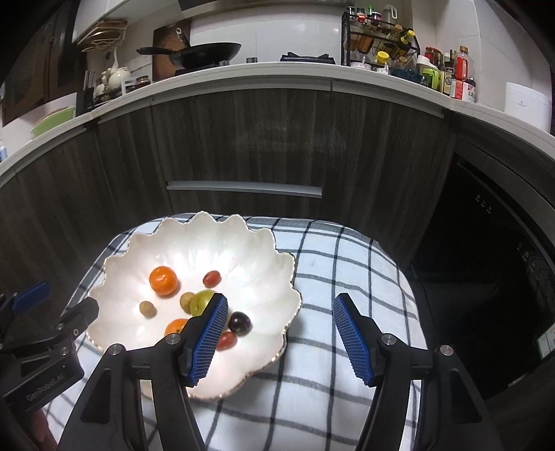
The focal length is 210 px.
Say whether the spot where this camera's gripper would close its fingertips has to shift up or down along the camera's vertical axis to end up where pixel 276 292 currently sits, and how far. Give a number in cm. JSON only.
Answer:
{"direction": "down", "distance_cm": 2.9}

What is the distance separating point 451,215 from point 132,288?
778 mm

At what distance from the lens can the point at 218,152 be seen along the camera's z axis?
2.069 ft

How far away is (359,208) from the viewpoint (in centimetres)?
68.7

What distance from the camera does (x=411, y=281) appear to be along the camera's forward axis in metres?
0.696

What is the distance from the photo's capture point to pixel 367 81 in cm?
40.5

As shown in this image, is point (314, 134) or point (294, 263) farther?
point (314, 134)

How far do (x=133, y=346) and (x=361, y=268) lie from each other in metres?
0.358

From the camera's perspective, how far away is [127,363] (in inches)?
2.22

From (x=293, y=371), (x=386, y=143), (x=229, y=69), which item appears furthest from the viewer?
(x=386, y=143)

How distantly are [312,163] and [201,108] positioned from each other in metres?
0.390

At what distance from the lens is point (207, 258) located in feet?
1.097

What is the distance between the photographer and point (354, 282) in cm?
30.7

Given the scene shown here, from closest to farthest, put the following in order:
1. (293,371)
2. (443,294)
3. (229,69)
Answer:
1. (293,371)
2. (229,69)
3. (443,294)

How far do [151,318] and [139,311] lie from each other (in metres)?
0.026

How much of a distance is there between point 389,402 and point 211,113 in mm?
706

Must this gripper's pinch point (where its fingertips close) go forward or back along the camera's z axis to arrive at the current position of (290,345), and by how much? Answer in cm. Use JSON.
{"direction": "forward", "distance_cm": 11.0}

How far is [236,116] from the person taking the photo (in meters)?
0.548

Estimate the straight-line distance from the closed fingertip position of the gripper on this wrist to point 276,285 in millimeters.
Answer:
139

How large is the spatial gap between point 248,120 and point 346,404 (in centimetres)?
67.2

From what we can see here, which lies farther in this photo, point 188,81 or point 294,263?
point 188,81

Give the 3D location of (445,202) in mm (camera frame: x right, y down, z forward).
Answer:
(509, -117, 513)

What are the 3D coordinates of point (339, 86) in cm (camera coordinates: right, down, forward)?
(15.7, -41.2, 44.9)

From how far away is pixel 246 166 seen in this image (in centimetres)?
65.2

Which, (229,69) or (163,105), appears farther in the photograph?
(163,105)

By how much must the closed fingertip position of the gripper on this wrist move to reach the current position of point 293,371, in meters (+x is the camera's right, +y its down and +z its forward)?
(0.013, 0.114, 0.082)

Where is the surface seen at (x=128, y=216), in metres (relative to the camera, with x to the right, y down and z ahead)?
(-0.773, -0.118, 0.875)
